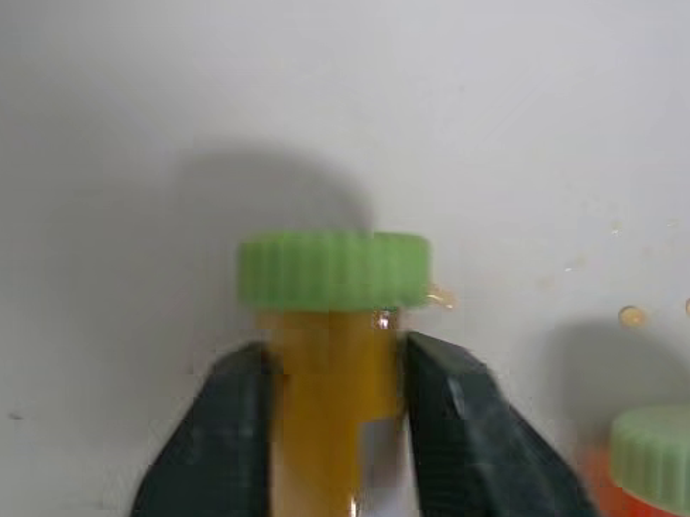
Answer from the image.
### To get to the green cap at [291, 270], what vertical direction in the photo does the yellow tube at [335, 359] need to move in?
up

### Is the 2.6 centimeters opening of the gripper too small for the green cap at [291, 270]? Answer yes or no.
no

